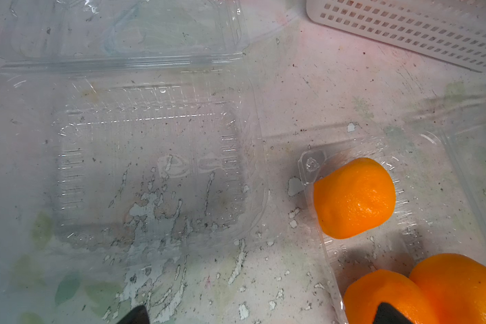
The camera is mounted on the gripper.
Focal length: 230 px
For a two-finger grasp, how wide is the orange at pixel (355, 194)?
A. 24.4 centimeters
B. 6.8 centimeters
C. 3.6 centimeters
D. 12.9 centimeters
B
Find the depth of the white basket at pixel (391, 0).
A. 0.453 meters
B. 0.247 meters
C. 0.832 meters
B
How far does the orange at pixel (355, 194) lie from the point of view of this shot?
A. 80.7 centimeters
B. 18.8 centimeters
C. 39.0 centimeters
B
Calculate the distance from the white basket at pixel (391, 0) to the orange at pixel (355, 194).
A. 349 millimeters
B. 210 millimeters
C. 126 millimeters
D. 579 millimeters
B
